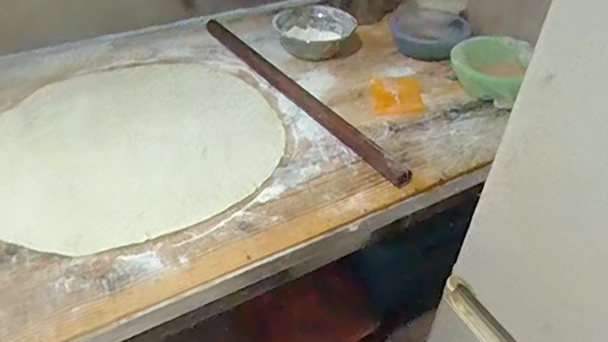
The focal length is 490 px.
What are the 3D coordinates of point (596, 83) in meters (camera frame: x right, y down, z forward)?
(0.320, -0.096, 0.539)

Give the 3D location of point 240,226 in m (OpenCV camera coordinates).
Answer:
(-0.100, 0.088, 0.776)

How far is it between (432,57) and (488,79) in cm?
16.0

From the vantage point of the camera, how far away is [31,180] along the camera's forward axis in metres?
0.980

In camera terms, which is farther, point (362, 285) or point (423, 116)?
point (362, 285)

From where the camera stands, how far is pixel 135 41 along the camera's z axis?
1.235 m

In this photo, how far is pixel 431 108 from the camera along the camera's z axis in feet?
3.393

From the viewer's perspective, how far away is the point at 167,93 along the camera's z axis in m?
1.098

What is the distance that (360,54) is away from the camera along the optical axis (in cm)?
119.6

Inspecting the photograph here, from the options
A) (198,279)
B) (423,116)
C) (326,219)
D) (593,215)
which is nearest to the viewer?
(593,215)

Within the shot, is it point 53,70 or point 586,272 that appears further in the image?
point 53,70

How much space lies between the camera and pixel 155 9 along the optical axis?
1.446 m

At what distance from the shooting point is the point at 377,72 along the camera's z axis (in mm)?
1136

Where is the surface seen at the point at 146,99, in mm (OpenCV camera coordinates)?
(-350, -159, 1097)

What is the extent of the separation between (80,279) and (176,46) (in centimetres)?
70.6

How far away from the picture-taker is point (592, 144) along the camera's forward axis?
1.865 feet

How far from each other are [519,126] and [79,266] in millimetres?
619

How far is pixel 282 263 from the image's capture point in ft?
2.441

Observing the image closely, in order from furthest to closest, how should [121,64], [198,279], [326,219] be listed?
[121,64] → [326,219] → [198,279]

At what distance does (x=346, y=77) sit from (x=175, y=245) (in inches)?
23.02

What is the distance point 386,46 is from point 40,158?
32.19 inches

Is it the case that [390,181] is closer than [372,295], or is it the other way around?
[390,181]

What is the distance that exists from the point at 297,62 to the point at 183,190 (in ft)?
1.355
